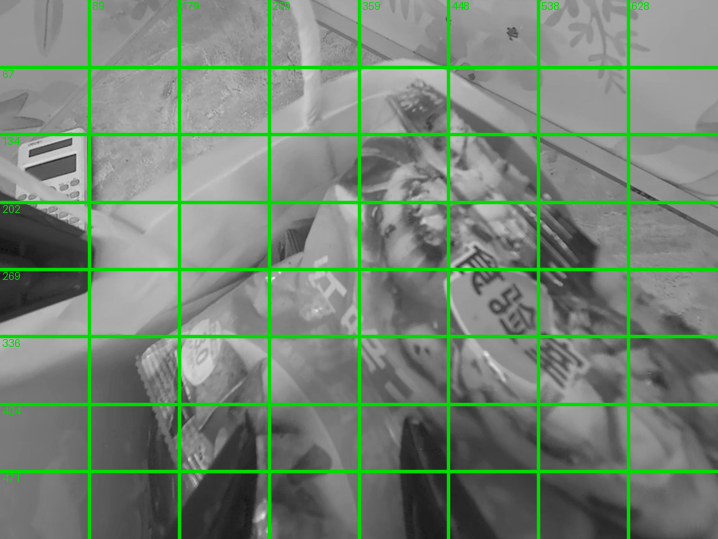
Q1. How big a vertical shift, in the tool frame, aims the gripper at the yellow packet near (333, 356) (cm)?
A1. up by 1.2 cm

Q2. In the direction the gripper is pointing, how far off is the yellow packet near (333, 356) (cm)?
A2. 1.5 cm

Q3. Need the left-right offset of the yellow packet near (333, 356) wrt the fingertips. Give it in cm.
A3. right by 0.2 cm

